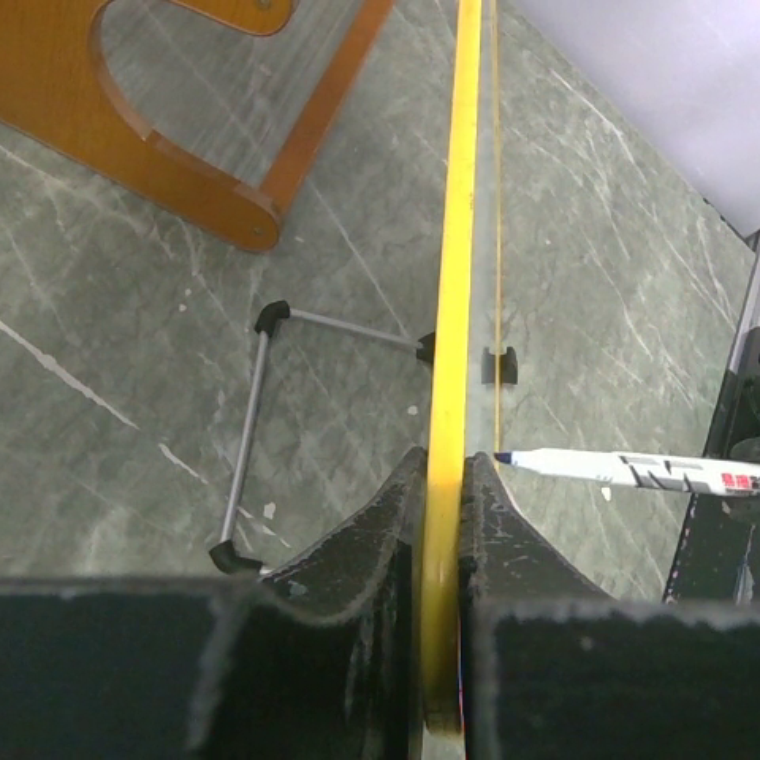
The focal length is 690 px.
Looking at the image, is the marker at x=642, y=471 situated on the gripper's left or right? Right
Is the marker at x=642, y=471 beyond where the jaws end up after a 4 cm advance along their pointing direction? No
